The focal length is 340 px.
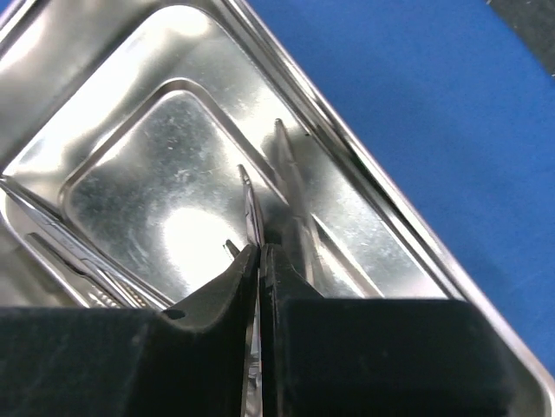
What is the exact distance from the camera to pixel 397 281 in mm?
160

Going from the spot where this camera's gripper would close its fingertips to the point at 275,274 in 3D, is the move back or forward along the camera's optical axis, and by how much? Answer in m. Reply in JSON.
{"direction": "back", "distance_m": 0.046}

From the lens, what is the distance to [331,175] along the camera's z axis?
0.15 metres

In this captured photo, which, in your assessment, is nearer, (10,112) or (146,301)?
(10,112)

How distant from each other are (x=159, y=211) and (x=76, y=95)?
64mm

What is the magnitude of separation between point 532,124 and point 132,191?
18.0 cm

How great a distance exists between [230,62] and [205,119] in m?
0.03

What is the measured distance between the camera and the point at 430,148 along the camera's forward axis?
0.15 metres

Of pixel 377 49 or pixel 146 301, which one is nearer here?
pixel 377 49

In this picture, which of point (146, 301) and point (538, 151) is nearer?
point (538, 151)

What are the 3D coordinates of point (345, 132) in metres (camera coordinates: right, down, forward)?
(0.023, -0.027, 0.116)

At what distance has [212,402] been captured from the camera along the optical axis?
0.07m

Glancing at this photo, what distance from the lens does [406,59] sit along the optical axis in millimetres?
142

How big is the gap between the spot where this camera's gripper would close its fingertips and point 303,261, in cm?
2.4

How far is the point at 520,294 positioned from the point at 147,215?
0.18 metres

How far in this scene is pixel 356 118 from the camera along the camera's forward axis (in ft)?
0.48

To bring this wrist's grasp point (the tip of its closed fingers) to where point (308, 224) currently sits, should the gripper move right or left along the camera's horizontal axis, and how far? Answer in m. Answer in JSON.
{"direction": "right", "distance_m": 0.022}

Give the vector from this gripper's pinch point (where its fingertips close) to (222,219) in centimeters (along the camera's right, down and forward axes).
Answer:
(-1.8, -1.3, 1.2)

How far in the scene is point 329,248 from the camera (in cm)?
15.9

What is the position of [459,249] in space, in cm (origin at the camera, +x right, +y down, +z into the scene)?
(8.2, 1.7, 15.4)

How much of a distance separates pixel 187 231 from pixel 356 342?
0.14 m

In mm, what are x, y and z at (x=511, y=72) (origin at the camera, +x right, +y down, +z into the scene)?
(97, -58, 140)

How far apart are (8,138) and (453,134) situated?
0.19 meters

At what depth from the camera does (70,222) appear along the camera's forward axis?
0.17m

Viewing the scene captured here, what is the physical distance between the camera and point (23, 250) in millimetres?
167
